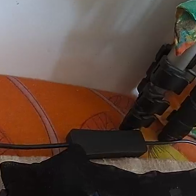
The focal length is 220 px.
Query: How far into the scene is the folded tripod at 185,78, counting from the camera in m?
Result: about 0.159 m
Query: Estimate, in the real 3D scene, the distance from the folded tripod at 185,78 to the small black box at 107,143. Measure in m.
Result: about 0.077 m
Query: Range to the small black box at 107,143 in m?
Result: about 0.166 m
Query: Of pixel 93,132 and pixel 175,133, which has the smaller depth?
Result: pixel 93,132
Query: Distance from camera: which is greater, pixel 159,93 or pixel 57,54?
Result: pixel 57,54
Query: Distance of pixel 167,37 from the lens in m?
Result: about 0.208 m
